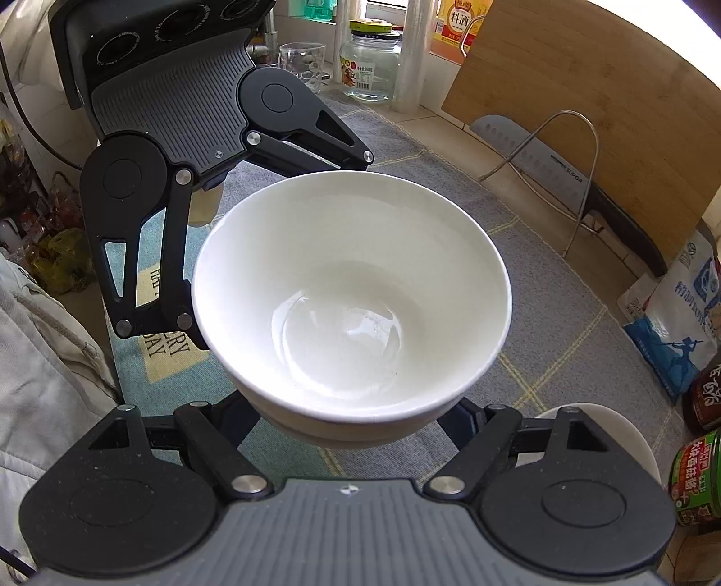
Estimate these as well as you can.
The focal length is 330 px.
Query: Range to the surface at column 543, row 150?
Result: Its depth is about 11.7 inches.
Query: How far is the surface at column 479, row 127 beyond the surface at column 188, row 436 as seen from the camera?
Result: 11.1 inches behind.
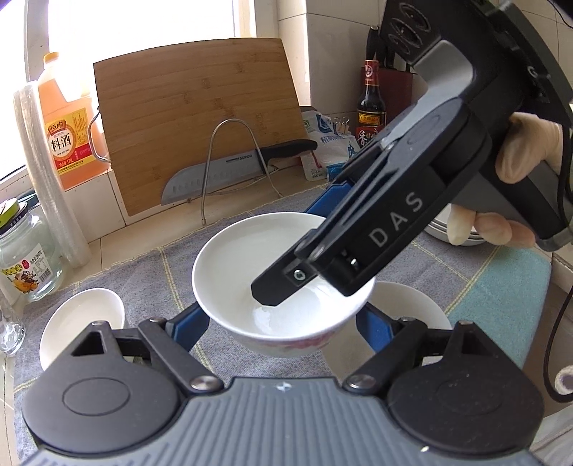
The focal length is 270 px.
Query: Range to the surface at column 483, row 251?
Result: Its depth is about 12.3 inches.
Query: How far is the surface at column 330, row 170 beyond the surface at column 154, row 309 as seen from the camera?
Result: 9.3 inches behind.
